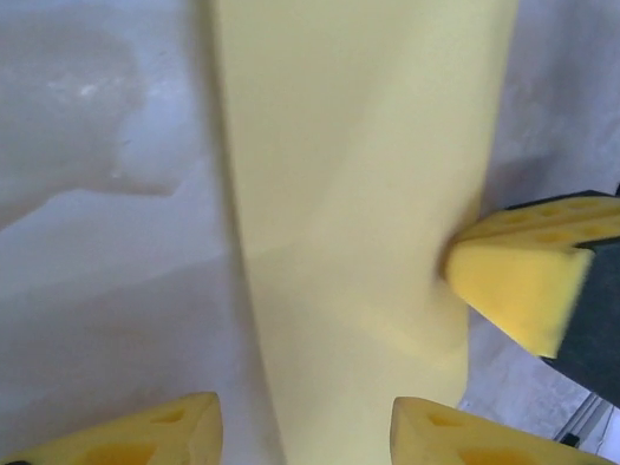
Q1. How far away does the spot at pixel (x=357, y=222) sit from the point where this was shot?
A1. Estimated at 119mm.

Q2. What distance separates the spot at pixel (x=600, y=218) from the camera?
A2. Roughly 143mm.

Q3. What is the Euclidean distance between the spot at pixel (x=393, y=310) and the spot at pixel (x=345, y=60)?
A3. Just about 78mm.

Q4. Is the spot at pixel (x=506, y=404) nearer to the camera than the spot at pixel (x=345, y=60), or the other way round?
A4. It's the spot at pixel (x=345, y=60).

Q5. How far from the spot at pixel (x=600, y=218) is the spot at pixel (x=396, y=79)?
A5. Estimated: 81mm.

Q6. Which one's nearer, the spot at pixel (x=21, y=10) or the spot at pixel (x=396, y=79)?
A6. The spot at pixel (x=21, y=10) is closer to the camera.

Q7. How far off is the spot at pixel (x=506, y=404) from the spot at pixel (x=357, y=222)?
A7. ~202mm

